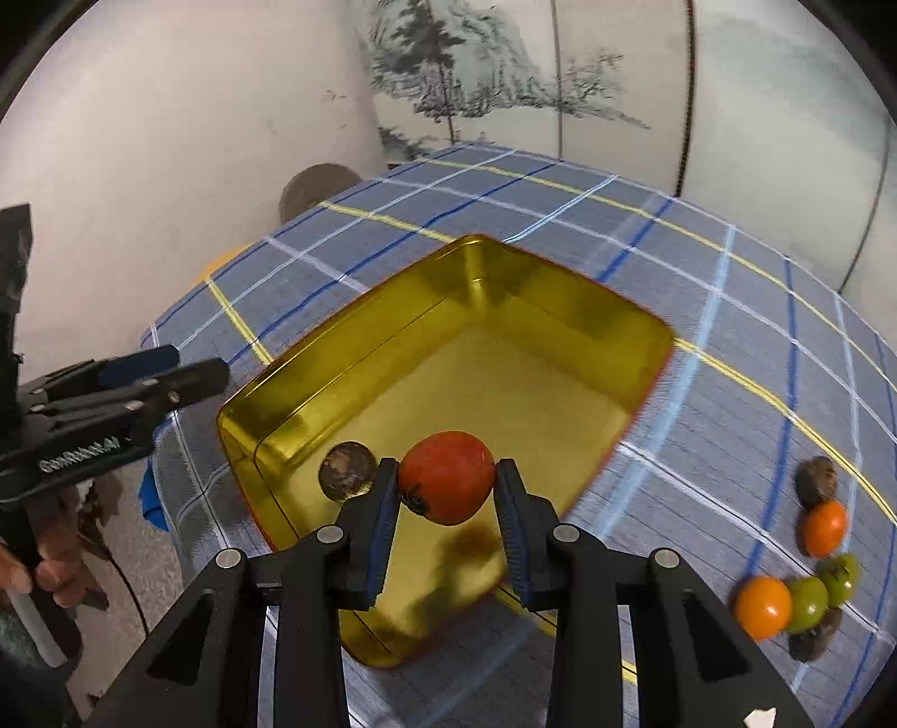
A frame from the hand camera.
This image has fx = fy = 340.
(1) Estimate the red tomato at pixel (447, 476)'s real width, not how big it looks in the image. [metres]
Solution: 0.029 meters
